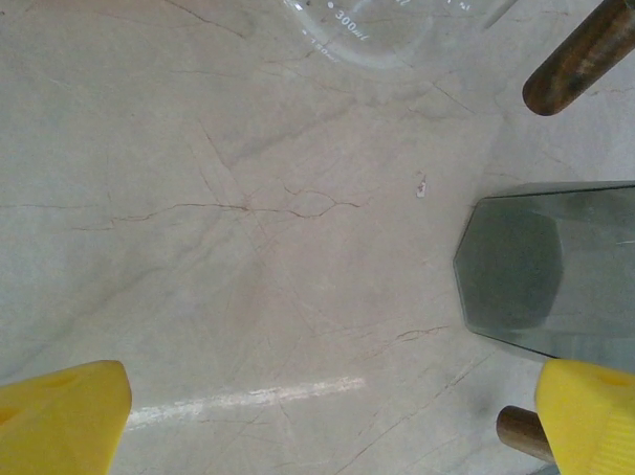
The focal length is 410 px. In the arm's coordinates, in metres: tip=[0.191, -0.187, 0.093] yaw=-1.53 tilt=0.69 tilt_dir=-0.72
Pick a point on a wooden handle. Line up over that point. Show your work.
Wooden handle: pixel (589, 51)
Spot straight below the gripper: (234, 323)
Error right in the image ≈ 0.117 m
Error up in the image ≈ 0.103 m
Image right, in the arm's axes = (cos(yaw), sin(yaw)) = (cos(-1.53), sin(-1.53)) = (0.041, -0.999)
Image up, in the arm's axes = (-sin(yaw), cos(yaw)) = (0.999, 0.041)
Move = error right × image right + error up × image up = 0.117 × (0.041, -0.999) + 0.103 × (0.999, 0.041) = (0.108, -0.113) m
Target = tip + move = (0.191, -0.187) + (0.108, -0.113) = (0.299, -0.300) m
Length of the move = √(0.108² + (-0.113)²) = 0.156 m
Lined up before moving (within 0.02 m)? 0.156 ≥ 0.02, so no
